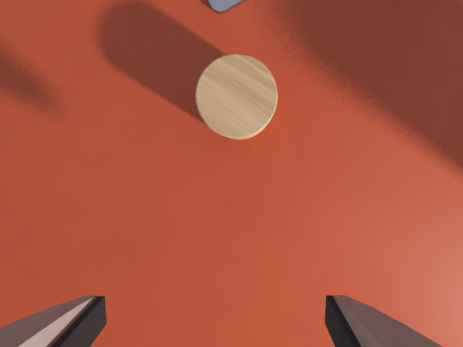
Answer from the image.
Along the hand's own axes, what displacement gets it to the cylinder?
Right: 0.7 centimetres, up: 8.1 centimetres, forward: 4.5 centimetres
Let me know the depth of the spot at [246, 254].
18.8 centimetres
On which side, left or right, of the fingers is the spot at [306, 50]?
Right
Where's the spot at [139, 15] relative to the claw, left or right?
Left
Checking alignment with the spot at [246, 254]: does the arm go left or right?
Right
